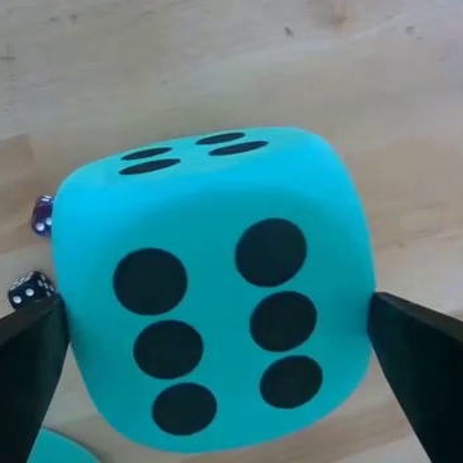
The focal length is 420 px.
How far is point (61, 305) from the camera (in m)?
0.100
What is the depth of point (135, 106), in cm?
16.0
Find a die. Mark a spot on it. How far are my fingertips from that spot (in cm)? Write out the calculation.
Where the fingertips would meet: pixel (222, 308), depth ~ 11.0 cm
Die: pixel (212, 248), depth ~ 10.1 cm
Forward = object depth - fingertip depth = 10.1 - 11.0 = -0.9 cm
Right of the fingertips ~ -0.3 cm
Down from the fingertips ~ -1.6 cm
Straight-line distance = sqrt(forward**2 + right**2 + down**2) = sqrt((-0.9)**2 + (-0.3)**2 + (-1.6)**2) = 1.9 cm
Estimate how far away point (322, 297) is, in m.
0.107
